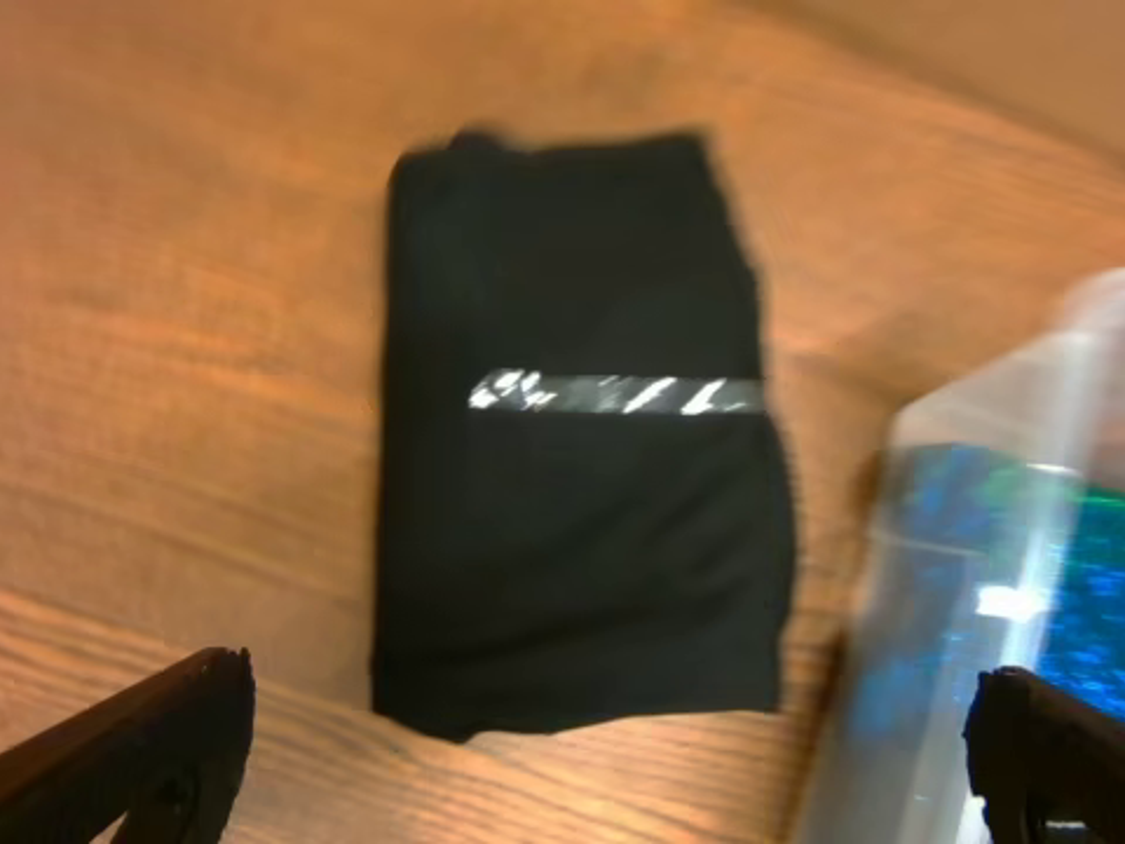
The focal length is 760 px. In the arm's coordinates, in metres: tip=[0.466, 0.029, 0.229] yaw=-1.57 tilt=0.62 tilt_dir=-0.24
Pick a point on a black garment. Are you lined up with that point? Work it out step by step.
Black garment: pixel (591, 535)
Going straight down, the gripper lands at: (522, 584)
Offset right in the image ≈ 0.026 m
Offset up in the image ≈ 0.020 m
Image right, in the arm's axes = (cos(yaw), sin(yaw)) = (cos(-1.57), sin(-1.57)) = (0.001, -1.000)
Image up, in the arm's axes = (-sin(yaw), cos(yaw)) = (1.000, 0.001)
Move = offset right × image right + offset up × image up = 0.026 × (0.001, -1.000) + 0.020 × (1.000, 0.001) = (0.020, -0.026) m
Goal = tip + move = (0.466, 0.029) + (0.020, -0.026) = (0.486, 0.003) m
Distance to move = √(0.020² + (-0.026)²) = 0.033 m
Lined up (within 0.02 m)? 0.033 ≥ 0.02, so no
